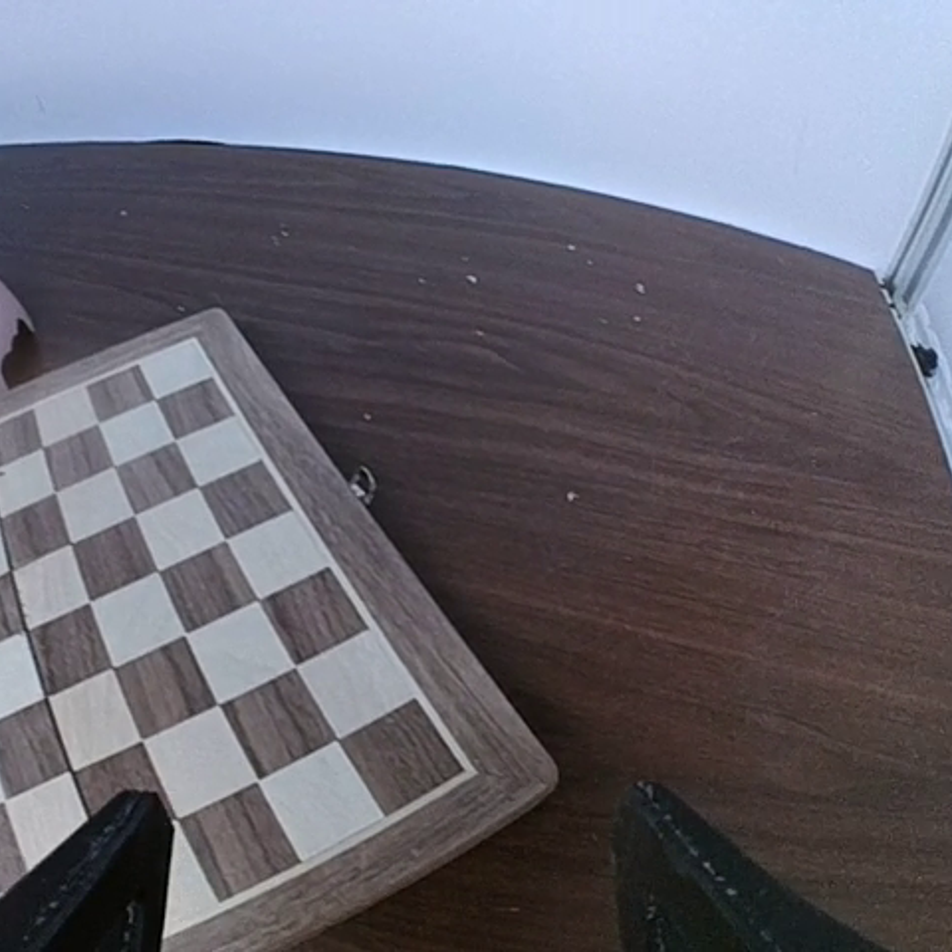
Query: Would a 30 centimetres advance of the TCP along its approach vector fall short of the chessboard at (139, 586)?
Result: No.
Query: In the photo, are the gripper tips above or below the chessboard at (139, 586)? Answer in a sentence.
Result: In the photo, the gripper tips are below the chessboard at (139, 586).
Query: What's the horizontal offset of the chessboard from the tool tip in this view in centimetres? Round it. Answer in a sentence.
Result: In the left-right direction, the chessboard is displaced from the claw by 9 centimetres left.
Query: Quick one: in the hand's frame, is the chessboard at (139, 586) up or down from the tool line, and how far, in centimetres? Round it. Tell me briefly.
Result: The gripper should go 5 centimetres down.
